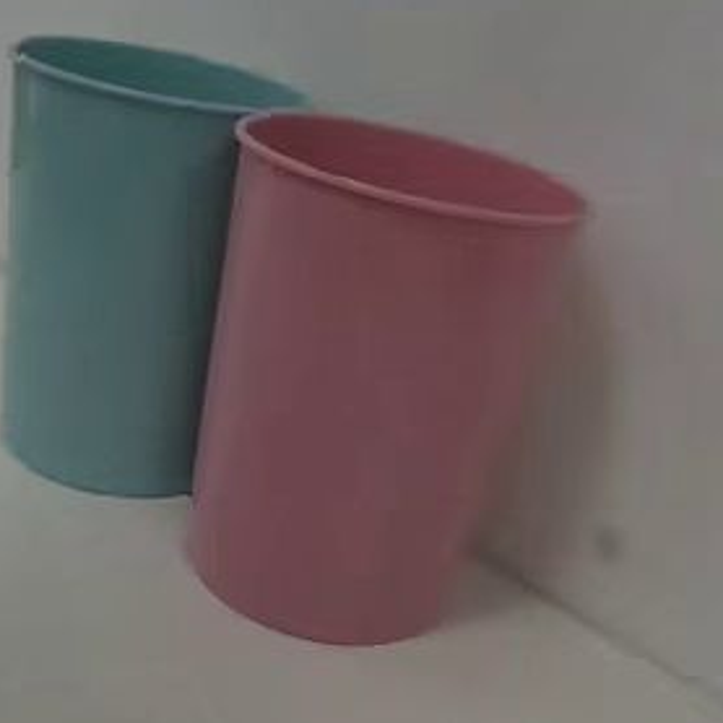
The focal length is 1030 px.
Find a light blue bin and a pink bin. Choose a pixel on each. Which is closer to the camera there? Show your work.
Light blue bin: pixel (107, 263), depth ~ 51.7 cm
Pink bin: pixel (370, 381), depth ~ 44.0 cm
Comparison: 44.0 < 51.7
Answer: pink bin
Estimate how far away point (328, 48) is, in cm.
58.6
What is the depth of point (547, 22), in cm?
49.9
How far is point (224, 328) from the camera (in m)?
0.481
